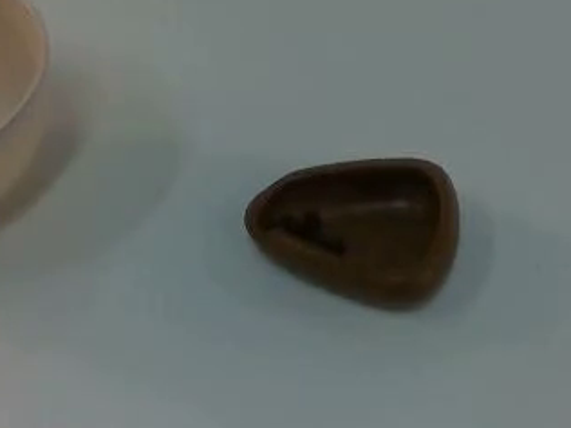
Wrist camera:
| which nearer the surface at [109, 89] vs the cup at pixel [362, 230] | the cup at pixel [362, 230] |
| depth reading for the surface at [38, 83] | 489 mm |
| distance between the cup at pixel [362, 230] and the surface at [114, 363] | 125 mm |
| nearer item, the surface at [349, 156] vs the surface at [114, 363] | the surface at [114, 363] |
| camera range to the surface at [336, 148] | 542 mm |
